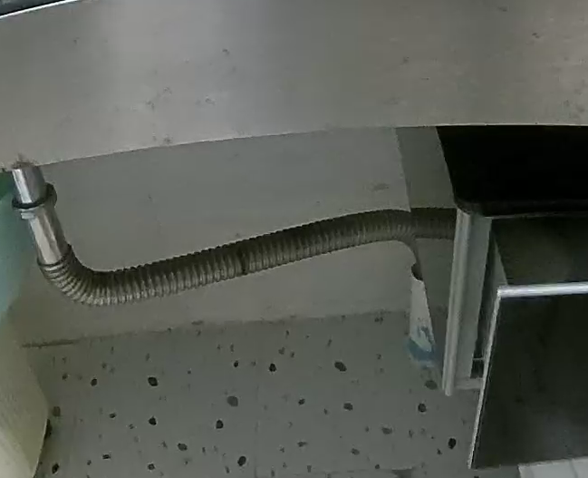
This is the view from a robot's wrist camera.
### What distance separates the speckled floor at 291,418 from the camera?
Around 98 cm.

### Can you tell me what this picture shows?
It shows the space beneath a metal counter or sink, with a ribbed pipe running across it, a dark cabinet-like unit on the right and a speckled floor below.

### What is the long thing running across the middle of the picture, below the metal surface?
It is a flexible corrugated hose.

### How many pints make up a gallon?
There are eight pints in a gallon.

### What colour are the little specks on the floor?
The specks are dark, close to black.

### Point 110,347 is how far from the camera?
Around 112 cm.

